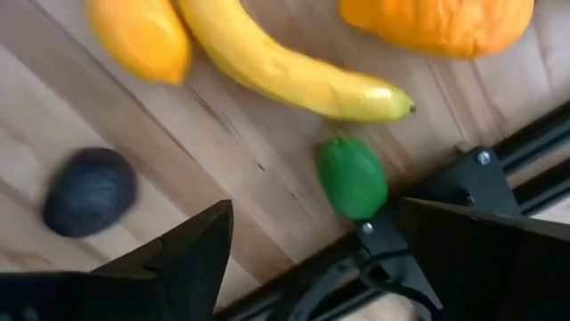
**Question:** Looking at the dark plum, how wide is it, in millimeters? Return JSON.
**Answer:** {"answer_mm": 73}

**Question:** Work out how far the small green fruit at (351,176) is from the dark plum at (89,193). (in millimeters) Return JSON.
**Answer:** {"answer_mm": 188}

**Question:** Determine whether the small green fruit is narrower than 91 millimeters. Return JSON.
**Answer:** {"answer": true}

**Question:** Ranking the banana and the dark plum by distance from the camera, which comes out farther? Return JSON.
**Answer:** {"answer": "dark plum"}

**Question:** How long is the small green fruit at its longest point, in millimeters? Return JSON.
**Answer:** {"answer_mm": 69}

